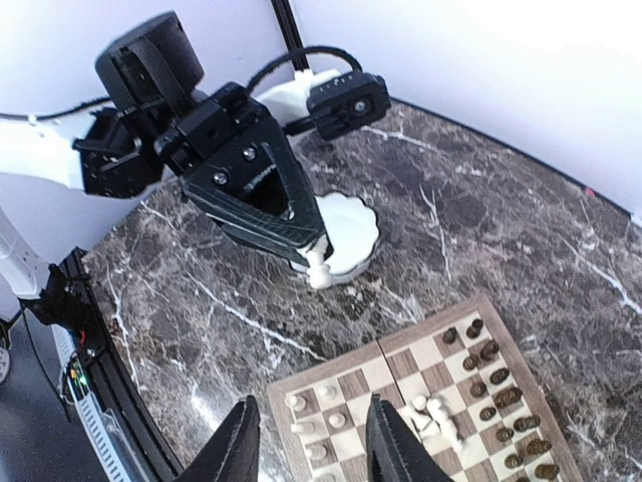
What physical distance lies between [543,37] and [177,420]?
2.449 feet

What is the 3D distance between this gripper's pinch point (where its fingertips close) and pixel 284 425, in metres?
0.302

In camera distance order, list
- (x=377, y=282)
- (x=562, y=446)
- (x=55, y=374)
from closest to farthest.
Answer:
(x=562, y=446), (x=377, y=282), (x=55, y=374)

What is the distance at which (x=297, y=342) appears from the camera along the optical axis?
1.413ft

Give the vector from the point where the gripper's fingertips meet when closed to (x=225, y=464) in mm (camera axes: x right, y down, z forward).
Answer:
(-20, -3, -30)

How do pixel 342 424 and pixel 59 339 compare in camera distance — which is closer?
pixel 342 424

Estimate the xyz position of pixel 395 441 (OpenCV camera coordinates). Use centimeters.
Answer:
(2.0, 4.7, 7.0)

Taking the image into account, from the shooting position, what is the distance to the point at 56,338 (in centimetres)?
53.2

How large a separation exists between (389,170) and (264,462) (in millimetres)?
473

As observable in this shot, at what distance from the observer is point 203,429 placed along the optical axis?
0.388 meters

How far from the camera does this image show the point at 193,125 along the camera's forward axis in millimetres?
179

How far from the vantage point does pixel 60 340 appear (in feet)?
1.727

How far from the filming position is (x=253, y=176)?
18.9 cm

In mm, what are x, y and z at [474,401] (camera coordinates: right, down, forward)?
(175, 170, 313)

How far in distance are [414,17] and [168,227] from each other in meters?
0.600

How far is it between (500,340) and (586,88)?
38.3cm

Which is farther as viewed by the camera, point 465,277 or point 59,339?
point 59,339

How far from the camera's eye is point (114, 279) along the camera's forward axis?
578mm

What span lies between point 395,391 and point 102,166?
1.187ft

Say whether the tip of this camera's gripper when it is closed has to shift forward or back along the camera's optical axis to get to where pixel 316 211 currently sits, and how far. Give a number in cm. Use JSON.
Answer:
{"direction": "forward", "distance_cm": 7.2}

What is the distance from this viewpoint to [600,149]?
0.395 metres

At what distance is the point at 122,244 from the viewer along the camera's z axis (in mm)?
628

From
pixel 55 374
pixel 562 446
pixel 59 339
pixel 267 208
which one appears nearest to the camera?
pixel 267 208

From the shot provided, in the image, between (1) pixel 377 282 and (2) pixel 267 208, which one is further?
(1) pixel 377 282

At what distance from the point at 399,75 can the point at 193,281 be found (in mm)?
562

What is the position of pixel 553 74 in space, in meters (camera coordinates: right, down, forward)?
(0.362, -0.250, 0.385)

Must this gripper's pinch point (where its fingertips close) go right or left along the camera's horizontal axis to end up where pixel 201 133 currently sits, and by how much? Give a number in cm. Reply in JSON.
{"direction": "left", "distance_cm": 6.3}
